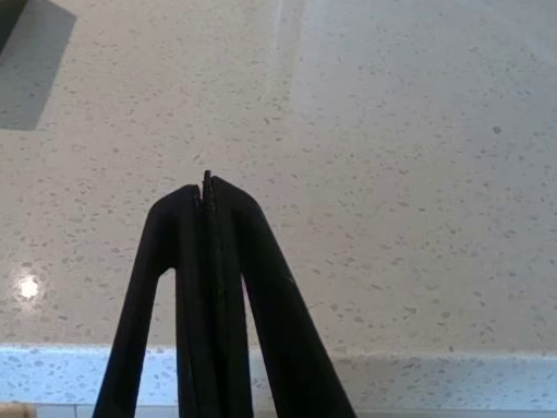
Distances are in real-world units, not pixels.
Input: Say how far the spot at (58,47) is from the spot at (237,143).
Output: About 14.5 cm.
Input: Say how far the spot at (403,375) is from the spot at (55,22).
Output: About 31.7 cm.
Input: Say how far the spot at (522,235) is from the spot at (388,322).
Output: About 9.0 cm.
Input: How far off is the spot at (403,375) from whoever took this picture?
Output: About 28.8 cm.
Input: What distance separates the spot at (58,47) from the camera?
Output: About 42.6 cm.
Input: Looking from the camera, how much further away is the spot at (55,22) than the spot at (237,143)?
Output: About 8.2 cm.
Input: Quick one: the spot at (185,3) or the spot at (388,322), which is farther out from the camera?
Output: The spot at (185,3).
